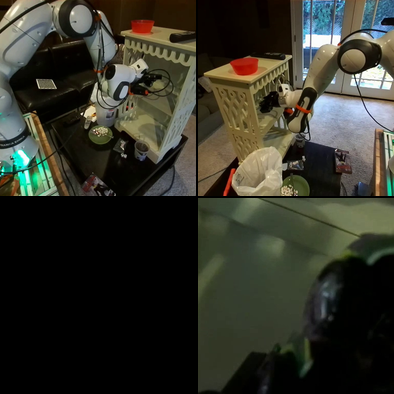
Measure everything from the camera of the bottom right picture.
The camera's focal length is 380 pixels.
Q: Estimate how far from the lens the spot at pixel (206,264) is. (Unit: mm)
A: 291 mm
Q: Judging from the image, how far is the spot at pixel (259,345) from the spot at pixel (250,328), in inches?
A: 0.6 in
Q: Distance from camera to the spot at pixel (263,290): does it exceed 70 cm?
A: No
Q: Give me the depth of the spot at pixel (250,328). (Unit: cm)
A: 29.4 cm
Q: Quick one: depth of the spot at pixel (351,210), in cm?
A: 26.5 cm
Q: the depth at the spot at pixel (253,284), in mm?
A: 297 mm
